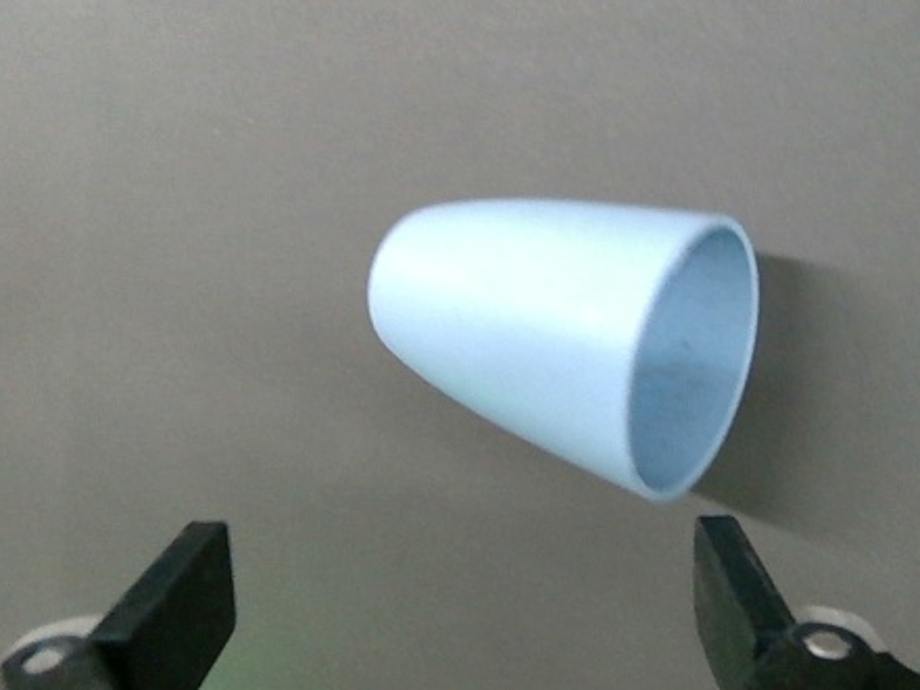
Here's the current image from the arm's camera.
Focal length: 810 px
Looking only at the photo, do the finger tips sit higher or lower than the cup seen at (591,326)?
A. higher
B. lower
B
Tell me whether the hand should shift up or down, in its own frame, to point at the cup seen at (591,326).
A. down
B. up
B
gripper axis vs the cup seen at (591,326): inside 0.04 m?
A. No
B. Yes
A
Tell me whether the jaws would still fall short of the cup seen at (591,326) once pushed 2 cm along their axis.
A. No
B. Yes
B
